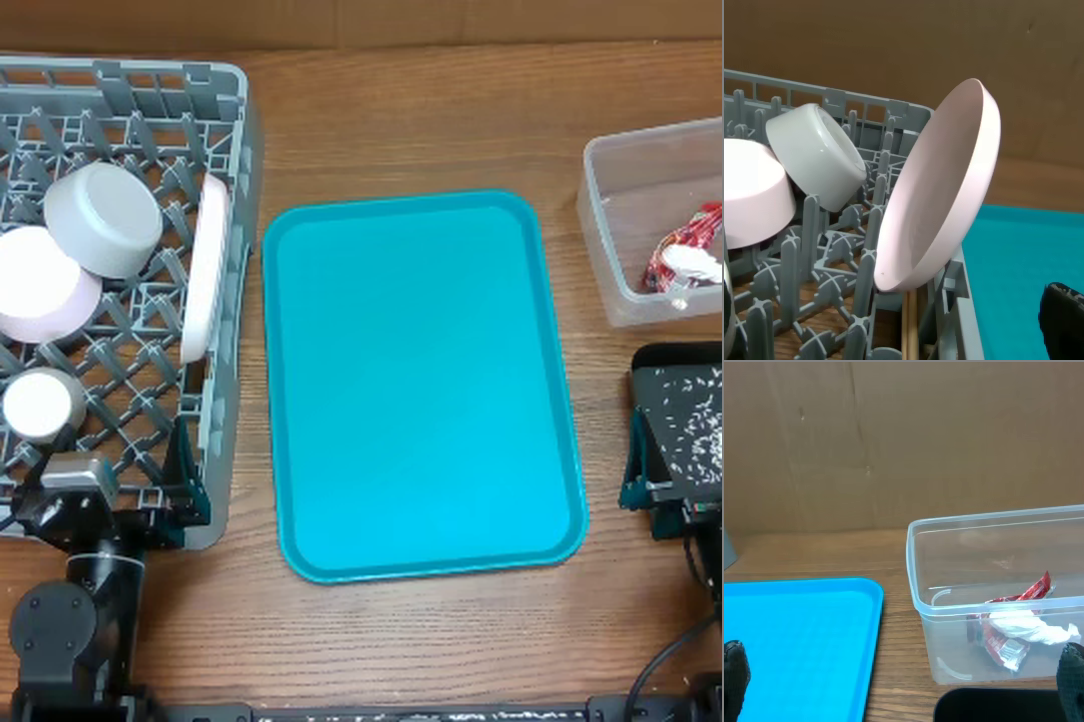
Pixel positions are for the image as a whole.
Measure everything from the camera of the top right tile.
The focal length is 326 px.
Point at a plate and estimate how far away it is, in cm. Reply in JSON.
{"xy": [941, 190], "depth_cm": 28.0}
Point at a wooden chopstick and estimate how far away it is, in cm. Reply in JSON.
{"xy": [909, 325], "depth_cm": 24.8}
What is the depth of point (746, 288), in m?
0.283
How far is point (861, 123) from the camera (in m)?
0.498
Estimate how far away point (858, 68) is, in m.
0.554
